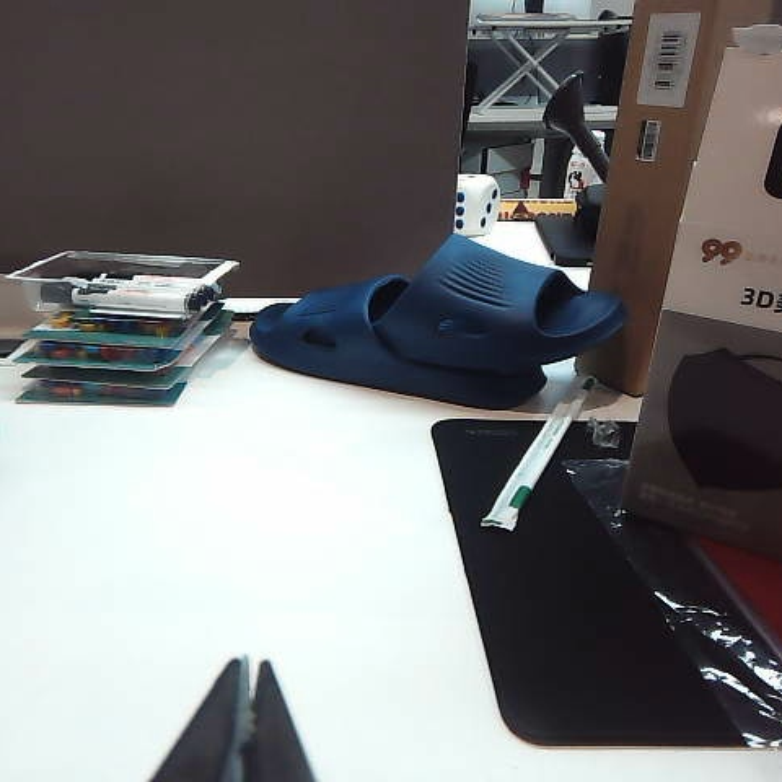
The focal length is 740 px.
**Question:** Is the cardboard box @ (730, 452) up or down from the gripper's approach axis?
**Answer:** Shift down.

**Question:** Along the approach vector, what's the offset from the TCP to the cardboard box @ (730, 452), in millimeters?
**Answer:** Roughly 256 millimeters ahead of the tips.

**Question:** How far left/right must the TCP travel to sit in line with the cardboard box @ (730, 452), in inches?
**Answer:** Looks like 8.6 inches right.

